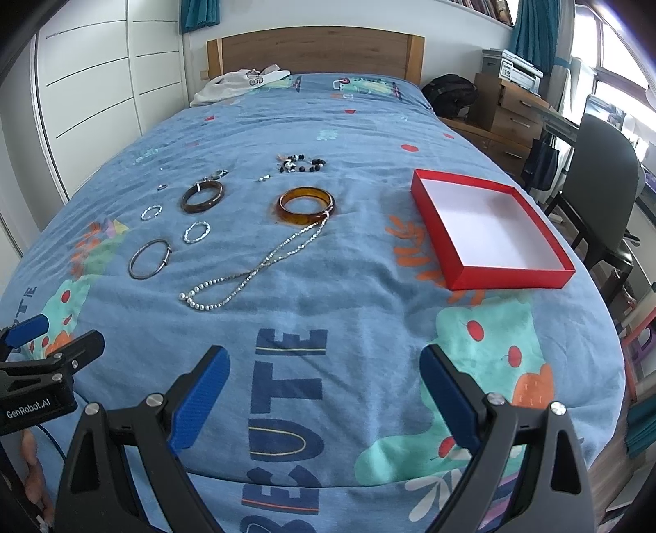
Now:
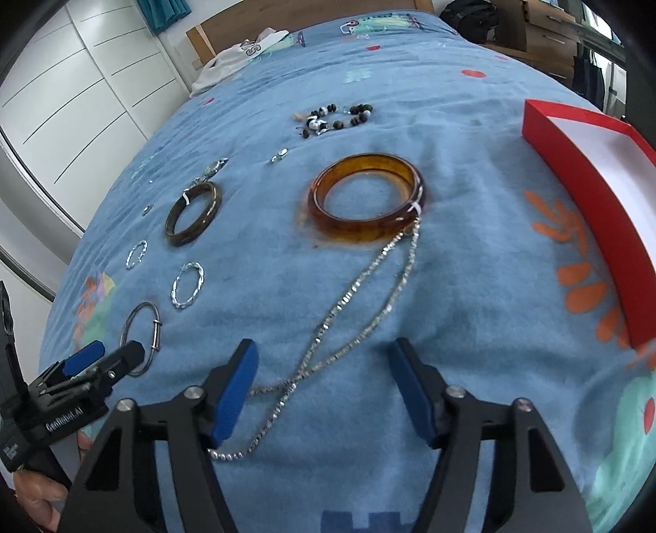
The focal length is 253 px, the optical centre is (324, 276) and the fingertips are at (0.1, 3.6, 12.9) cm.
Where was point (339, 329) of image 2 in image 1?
[280, 252]
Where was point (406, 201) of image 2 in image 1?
[323, 210]
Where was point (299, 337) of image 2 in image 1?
[261, 254]
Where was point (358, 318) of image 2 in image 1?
[289, 249]
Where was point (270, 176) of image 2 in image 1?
[257, 188]
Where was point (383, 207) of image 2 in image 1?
[312, 211]
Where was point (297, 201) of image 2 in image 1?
[270, 202]
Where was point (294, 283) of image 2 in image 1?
[263, 234]
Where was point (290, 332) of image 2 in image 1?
[258, 252]
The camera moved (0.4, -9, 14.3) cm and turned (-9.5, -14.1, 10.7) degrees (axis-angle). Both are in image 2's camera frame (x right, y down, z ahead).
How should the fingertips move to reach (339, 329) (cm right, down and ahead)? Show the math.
In image 1: (280, 252)
Lens distortion: small
Without the rotation = (280, 252) rotated by (9.5, 14.1, -10.7) degrees = (334, 212)
Shift in y = 212 - 329 = -117 px
Pixels from centre = 212 - 276 = -64 px
Depth = (focal length * move down - pixels from centre * move ahead) / shift = (253 * (-9) - (-64) * 14.3) / (-117) = (-2277 - (-915.2)) / (-117) = -1361.8 / (-117) = 11.6 cm
Right of the camera = (x - centre x) * depth / focal length = (339 - 324) * 11.6 / 253 = 0.7 cm
Down from the camera = (y - centre y) * depth / focal length = (329 - 276) * 11.6 / 253 = 2.4 cm
From the fingertips = (right, down, depth) - fingertips = (0.7, 2.4, 11.6) - (0.1, 3.6, 12.9) = (0.6, -1.2, -1.3) cm
If I closed now, would that point be between the fingertips? maybe
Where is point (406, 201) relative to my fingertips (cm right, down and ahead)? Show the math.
In image 1: (323, 210)
Lens distortion: small
Without the rotation = (323, 210) rotated by (9.5, 14.1, -10.7) degrees = (370, 156)
Shift in y = 156 - 201 = -45 px
Pixels from centre = 156 - 276 = -120 px
Depth = (focal length * move down - pixels from centre * move ahead) / shift = (253 * (-9) - (-120) * 14.3) / (-45) = (-2277 - (-1716)) / (-45) = -561 / (-45) = 12.5 cm
Right of the camera ≈ 4.3 cm
Down from the camera ≈ -4.0 cm
From the fingertips = (right, down, depth) - fingertips = (4.3, -4.0, 12.5) - (0.1, 3.6, 12.9) = (4.2, -7.6, -0.4) cm
If I closed now, would that point be between the fingertips? no
